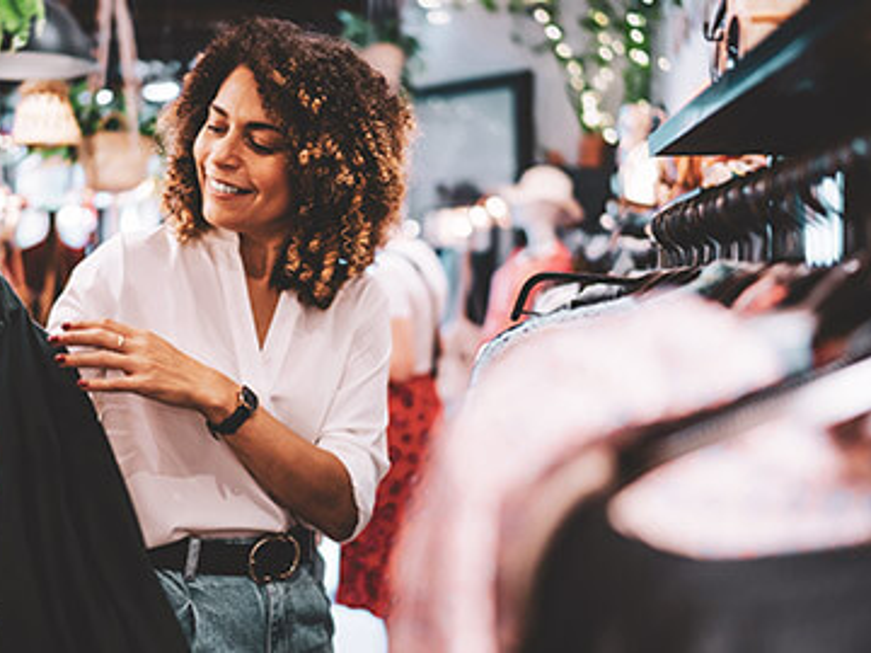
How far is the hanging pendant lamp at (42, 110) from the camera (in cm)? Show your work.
Opposite edges: (11, 133), (82, 133)
Actual span ~ 24.7 cm
Apparent span = 82 - 11 = 71 px
Focal length ~ 1110 px
Depth = focal length * actual span / apparent span = 1110 * 24.7 / 71 = 386.2 cm
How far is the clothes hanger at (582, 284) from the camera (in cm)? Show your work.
Opposite edges: (511, 311), (645, 276)
Actual span ~ 18.1 cm
Apparent span = sqrt((645 - 511)**2 + (311 - 276)**2) = 138 px
Depth = focal length * actual span / apparent span = 1110 * 18.1 / 138 = 145.6 cm
